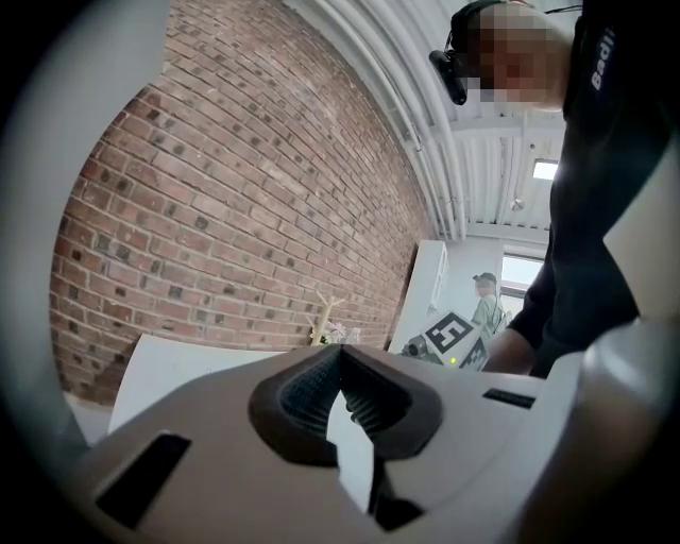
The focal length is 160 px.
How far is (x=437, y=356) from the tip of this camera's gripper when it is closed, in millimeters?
134

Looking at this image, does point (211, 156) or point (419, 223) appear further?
point (419, 223)

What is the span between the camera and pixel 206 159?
1.204 ft

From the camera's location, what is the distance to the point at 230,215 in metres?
0.47

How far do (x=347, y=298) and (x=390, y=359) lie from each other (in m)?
0.92

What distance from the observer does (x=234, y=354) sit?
49.2cm

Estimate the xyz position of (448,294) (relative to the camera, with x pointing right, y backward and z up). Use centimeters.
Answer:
(178.7, -236.7, -43.9)

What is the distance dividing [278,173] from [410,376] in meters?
0.71

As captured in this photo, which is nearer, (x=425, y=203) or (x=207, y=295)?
(x=207, y=295)

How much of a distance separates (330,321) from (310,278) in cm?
31.5

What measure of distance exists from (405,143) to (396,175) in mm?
443

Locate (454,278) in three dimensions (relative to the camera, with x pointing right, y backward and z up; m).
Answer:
(1.910, -2.396, -0.176)

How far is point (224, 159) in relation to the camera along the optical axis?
0.41 meters

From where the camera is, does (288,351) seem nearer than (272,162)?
No

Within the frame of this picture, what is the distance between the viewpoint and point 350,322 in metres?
1.06

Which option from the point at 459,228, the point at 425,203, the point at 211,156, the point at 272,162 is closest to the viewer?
the point at 211,156

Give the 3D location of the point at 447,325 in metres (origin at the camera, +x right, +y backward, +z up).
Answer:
(0.143, -0.187, -0.077)

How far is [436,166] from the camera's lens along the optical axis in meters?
1.32

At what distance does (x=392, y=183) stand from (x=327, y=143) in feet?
2.34

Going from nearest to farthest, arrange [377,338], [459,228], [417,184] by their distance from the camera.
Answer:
1. [377,338]
2. [417,184]
3. [459,228]

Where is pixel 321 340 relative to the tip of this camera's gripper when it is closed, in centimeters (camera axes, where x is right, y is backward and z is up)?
(-10.8, -64.7, -30.6)

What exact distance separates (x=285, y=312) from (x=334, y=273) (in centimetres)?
33.2

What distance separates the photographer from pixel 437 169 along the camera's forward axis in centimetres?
134.2

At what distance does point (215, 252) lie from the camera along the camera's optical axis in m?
0.45

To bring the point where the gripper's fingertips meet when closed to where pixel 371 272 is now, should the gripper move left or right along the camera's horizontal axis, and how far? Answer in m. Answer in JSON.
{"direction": "right", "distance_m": 0.208}

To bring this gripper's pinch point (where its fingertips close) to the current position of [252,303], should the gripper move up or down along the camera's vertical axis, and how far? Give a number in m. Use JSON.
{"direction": "down", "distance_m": 0.082}

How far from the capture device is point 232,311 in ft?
1.69
